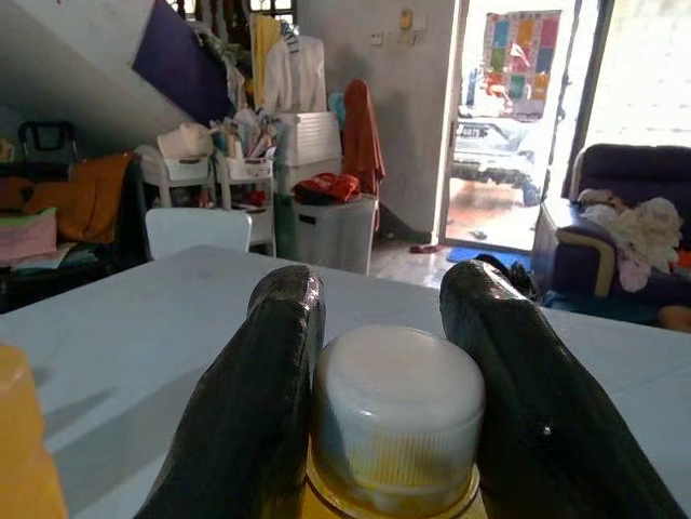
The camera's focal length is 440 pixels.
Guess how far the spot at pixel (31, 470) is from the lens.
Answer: 15.3 cm
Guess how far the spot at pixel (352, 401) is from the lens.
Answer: 6.5 cm
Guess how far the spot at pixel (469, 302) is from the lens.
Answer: 8.1 cm
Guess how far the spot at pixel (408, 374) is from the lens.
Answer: 6.9 cm
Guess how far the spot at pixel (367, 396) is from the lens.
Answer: 6.5 cm
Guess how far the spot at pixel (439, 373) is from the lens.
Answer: 6.9 cm
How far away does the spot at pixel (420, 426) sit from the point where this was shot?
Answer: 6.1 cm
